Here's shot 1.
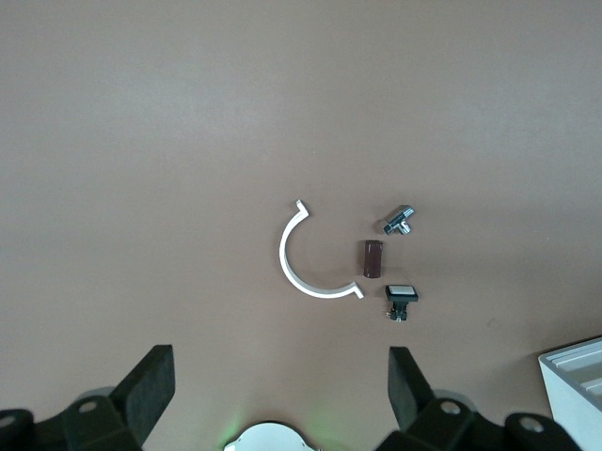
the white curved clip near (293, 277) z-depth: 0.631 meters
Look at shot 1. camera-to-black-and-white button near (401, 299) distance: 0.618 meters
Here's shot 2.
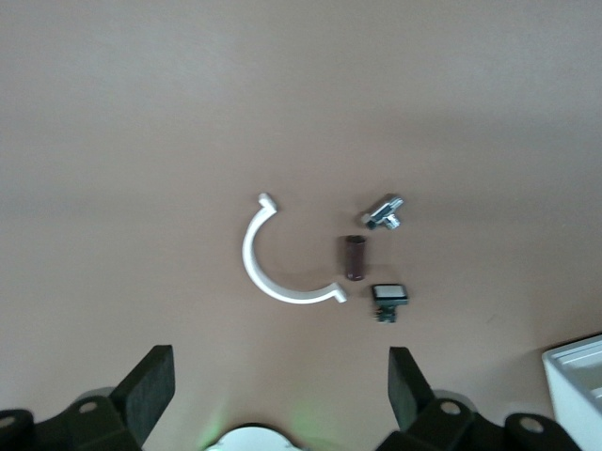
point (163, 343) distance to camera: 0.607 meters
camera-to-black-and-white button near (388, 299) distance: 0.533 meters
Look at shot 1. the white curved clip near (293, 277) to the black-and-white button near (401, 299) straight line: 0.188 meters
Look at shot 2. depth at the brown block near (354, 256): 0.517 meters
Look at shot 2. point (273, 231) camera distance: 0.530 meters
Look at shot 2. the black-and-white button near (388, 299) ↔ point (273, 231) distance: 0.196 meters
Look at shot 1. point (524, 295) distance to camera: 0.646 meters
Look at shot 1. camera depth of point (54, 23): 0.569 meters
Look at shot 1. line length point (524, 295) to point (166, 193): 0.655 meters
